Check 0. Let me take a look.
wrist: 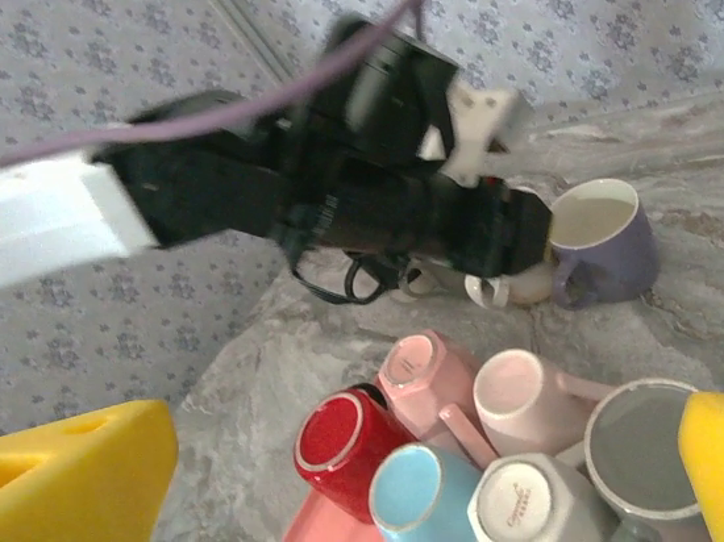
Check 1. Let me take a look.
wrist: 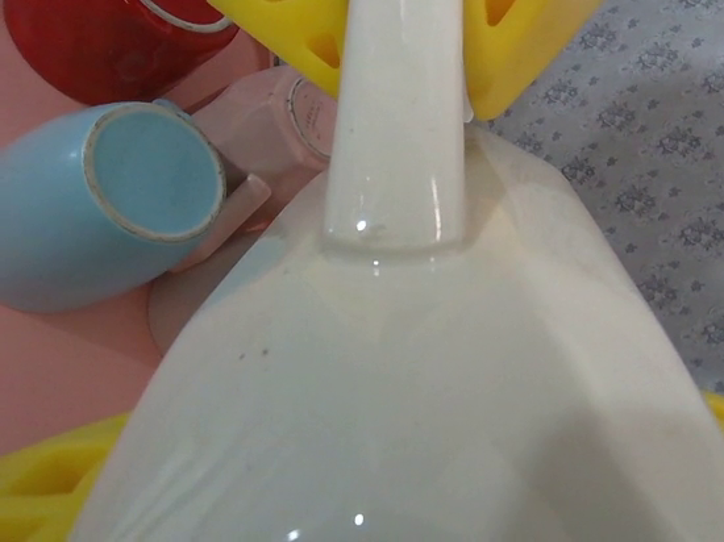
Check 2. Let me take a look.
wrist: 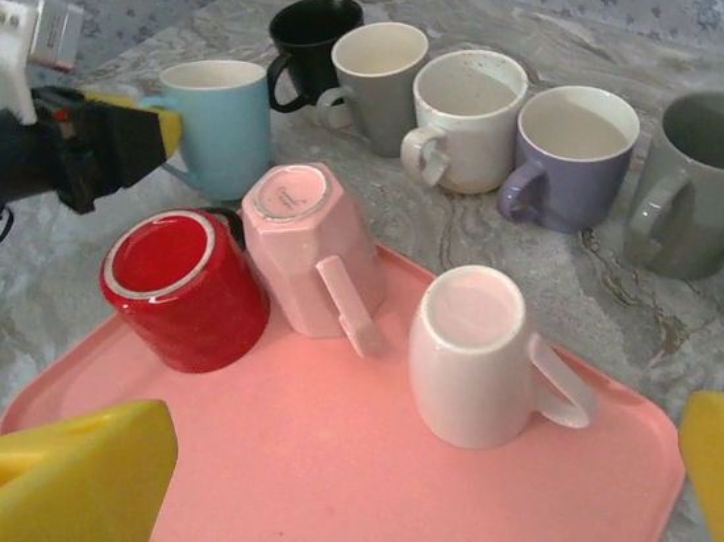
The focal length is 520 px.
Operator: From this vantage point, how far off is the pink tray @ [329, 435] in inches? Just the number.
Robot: 12.9
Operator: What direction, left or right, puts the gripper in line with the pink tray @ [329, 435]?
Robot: left
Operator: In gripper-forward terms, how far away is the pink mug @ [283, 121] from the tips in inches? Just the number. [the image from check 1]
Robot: 7.1
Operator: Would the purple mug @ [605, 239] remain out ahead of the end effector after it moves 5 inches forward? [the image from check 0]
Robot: Yes.
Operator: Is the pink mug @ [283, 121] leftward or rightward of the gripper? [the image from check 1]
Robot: left
